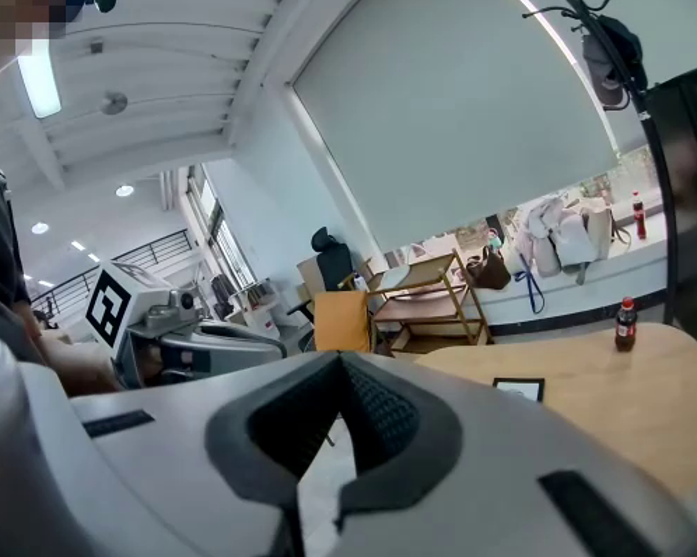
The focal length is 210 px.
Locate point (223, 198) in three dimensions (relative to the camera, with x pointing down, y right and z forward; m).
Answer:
(-1.254, -2.022, 2.938)

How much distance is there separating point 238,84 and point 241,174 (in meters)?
1.057

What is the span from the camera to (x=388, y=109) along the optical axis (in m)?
1.146

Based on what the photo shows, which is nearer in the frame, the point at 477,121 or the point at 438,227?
the point at 477,121

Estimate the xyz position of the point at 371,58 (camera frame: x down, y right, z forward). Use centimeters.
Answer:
(-148.0, 16.8, 98.5)

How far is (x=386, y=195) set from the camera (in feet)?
4.912

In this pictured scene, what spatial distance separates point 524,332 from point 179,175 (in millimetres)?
7036

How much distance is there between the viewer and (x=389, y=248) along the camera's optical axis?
1729 mm

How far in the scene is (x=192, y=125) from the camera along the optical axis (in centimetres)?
162.9

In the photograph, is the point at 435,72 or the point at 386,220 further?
the point at 386,220

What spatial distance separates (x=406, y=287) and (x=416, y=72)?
1.312 metres

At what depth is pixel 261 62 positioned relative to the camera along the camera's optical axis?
3.835ft

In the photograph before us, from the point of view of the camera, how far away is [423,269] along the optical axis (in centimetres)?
118.0

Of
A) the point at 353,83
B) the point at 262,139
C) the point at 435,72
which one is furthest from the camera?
the point at 262,139

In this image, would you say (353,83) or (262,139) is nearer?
(353,83)

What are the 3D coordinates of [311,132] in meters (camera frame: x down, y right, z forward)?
(-1.248, -0.319, 1.544)

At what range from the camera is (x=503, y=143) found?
0.867 meters

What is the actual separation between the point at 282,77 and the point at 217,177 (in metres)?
2.051

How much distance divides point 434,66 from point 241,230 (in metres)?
3.080

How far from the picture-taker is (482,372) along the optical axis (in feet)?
2.029

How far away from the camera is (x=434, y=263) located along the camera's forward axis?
1.151 metres

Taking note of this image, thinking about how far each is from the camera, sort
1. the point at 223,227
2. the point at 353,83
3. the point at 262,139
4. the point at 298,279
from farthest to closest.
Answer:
1. the point at 223,227
2. the point at 298,279
3. the point at 262,139
4. the point at 353,83

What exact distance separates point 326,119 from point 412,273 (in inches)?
55.88
